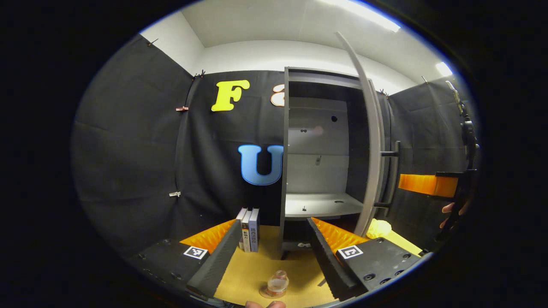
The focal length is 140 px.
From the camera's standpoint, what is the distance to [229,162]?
2.910ft

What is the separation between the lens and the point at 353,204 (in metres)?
0.49

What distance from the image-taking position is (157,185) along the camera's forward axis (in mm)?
617

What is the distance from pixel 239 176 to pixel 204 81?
0.93 m

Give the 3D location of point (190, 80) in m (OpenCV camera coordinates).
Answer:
(-0.688, -0.715, 0.818)

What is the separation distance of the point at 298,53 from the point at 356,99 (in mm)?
855

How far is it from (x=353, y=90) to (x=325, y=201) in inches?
23.29

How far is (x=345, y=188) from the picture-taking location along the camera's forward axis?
68.6 centimetres

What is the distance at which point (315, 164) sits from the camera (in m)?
0.70

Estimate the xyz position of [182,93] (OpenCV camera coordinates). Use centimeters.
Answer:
(-69.4, -54.4, 77.9)

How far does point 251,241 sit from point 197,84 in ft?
4.28

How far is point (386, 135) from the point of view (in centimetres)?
85.9

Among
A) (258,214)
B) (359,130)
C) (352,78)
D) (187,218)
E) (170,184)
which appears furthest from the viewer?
(187,218)

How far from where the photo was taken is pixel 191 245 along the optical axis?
0.242 feet

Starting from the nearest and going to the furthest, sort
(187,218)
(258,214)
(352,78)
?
(352,78), (258,214), (187,218)

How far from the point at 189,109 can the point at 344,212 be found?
1.19m

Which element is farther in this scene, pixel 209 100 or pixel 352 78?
pixel 209 100

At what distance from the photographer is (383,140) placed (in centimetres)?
37.3

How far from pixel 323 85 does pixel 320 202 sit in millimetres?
580

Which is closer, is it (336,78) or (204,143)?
(336,78)

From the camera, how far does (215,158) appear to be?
0.89m

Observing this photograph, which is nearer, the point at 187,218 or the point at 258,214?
the point at 258,214

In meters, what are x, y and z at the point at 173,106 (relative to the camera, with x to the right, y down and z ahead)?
(-0.703, -0.398, 0.721)
